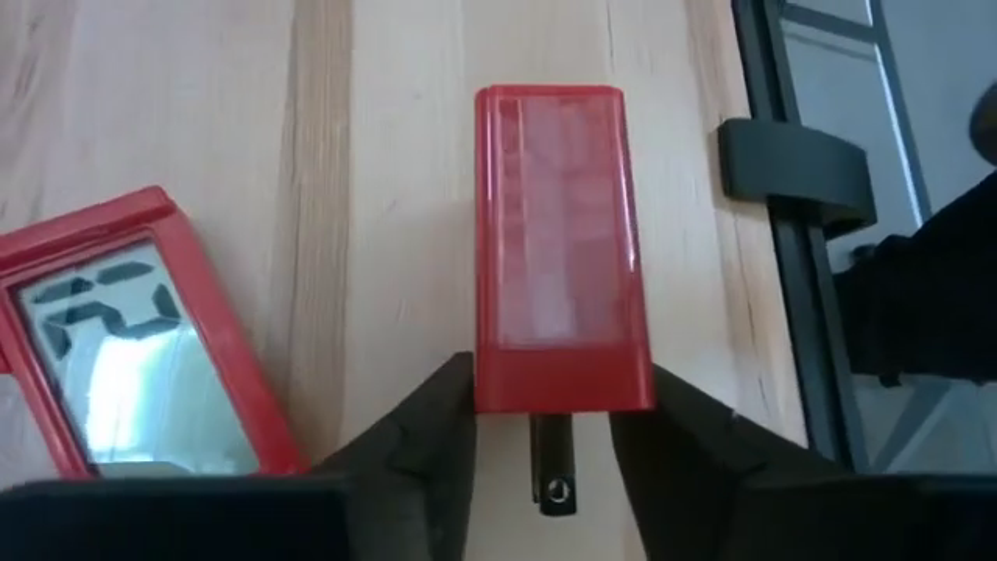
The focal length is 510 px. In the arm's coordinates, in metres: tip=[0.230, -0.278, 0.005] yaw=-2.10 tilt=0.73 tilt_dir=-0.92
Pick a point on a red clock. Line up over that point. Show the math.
Red clock: at (134, 343)
Spot straight below the gripper: (549, 373)
Error right in the picture: about -0.078 m
Error up in the picture: about 0.003 m
Picture right, in the arm's axes = (cos(yaw), sin(yaw)) = (cos(-2.10), sin(-2.10)) = (-0.505, -0.863)
Picture up, in the arm's axes = (-sin(yaw), cos(yaw)) = (0.863, -0.505)
Move = error right * picture right + error up * picture up = -0.078 * (-0.505, -0.863) + 0.003 * (0.863, -0.505) = (0.042, 0.066) m
Goal = tip + move = (0.230, -0.278) + (0.042, 0.066) = (0.272, -0.212) m
Length of the move = sqrt(0.042^2 + 0.066^2) = 0.078 m
Lined up before moving (within 0.02 m)? 0.078 >= 0.02, so no
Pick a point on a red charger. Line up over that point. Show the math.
Red charger: at (556, 248)
Spot straight below the gripper: (549, 373)
Error right in the picture: about -0.012 m
Error up in the picture: about 0.015 m
Picture right, in the arm's axes = (cos(yaw), sin(yaw)) = (cos(-2.10), sin(-2.10)) = (-0.505, -0.863)
Picture up, in the arm's axes = (-sin(yaw), cos(yaw)) = (0.863, -0.505)
Move = error right * picture right + error up * picture up = -0.012 * (-0.505, -0.863) + 0.015 * (0.863, -0.505) = (0.019, 0.003) m
Goal = tip + move = (0.230, -0.278) + (0.019, 0.003) = (0.249, -0.275) m
Length of the move = sqrt(0.019^2 + 0.003^2) = 0.019 m
Lined up before moving (within 0.02 m)? 0.019 < 0.02, so yes
